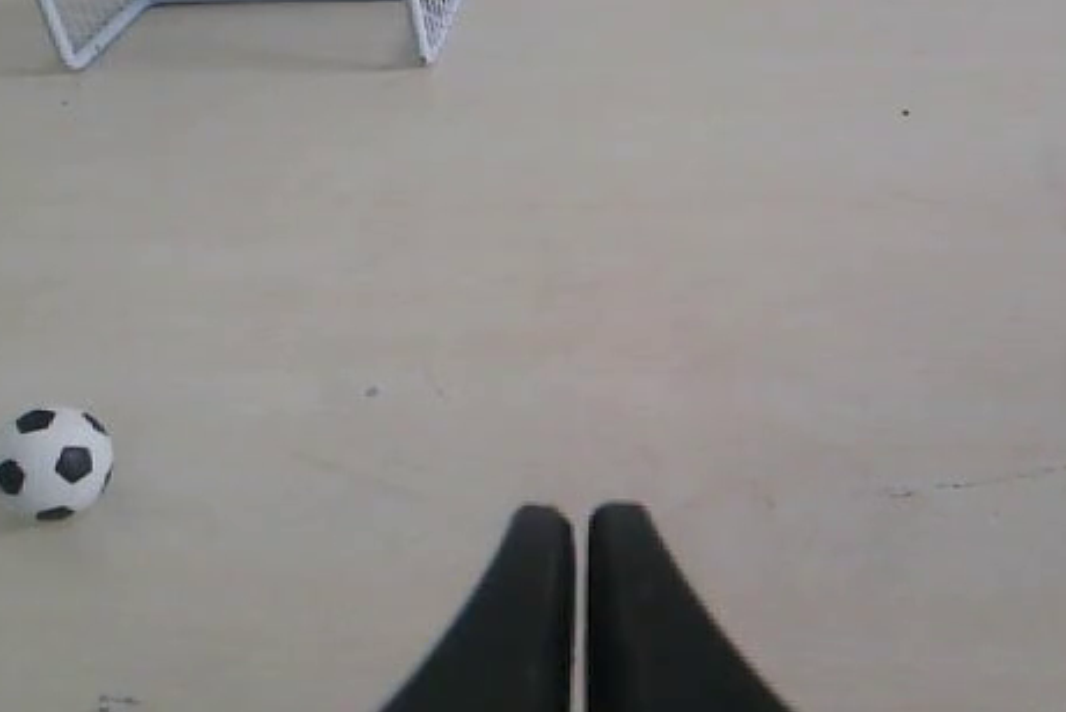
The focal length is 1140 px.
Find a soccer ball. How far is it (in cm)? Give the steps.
Pixel: (47, 455)
Endpoints: (50, 407), (50, 520)
Size in the image = 520 - 407 = 113 px
True size: about 3.3 cm
Depth = focal length * true size / size in the image = 1140 * 3.3 / 113 = 33.3 cm
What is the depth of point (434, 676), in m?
0.08
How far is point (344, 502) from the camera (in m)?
0.35
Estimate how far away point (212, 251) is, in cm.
47.3
